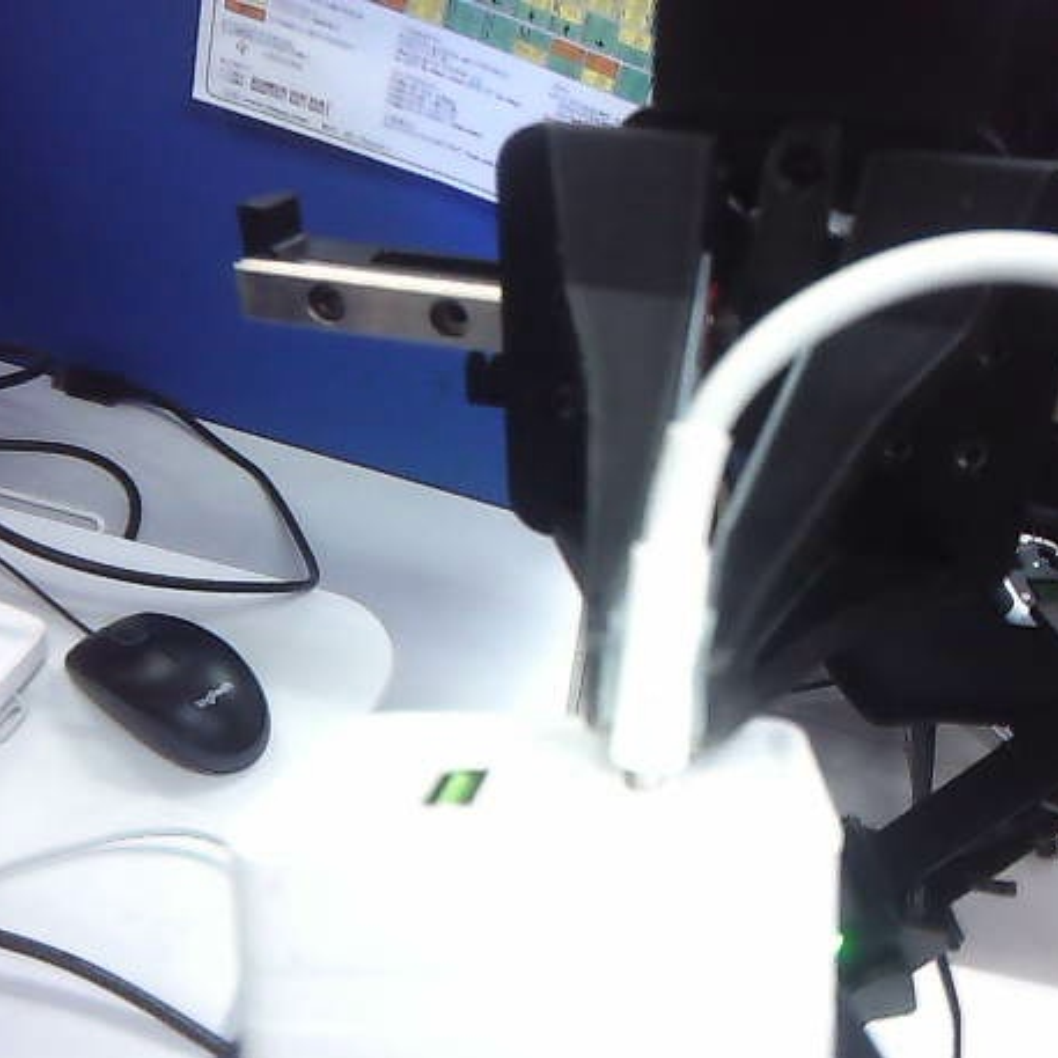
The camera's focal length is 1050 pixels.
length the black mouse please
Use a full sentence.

The true length of the black mouse, not its pixel size, is 10.3 centimeters.

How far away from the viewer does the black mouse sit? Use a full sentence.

The z-distance from the camera to the black mouse is 51.7 centimeters.

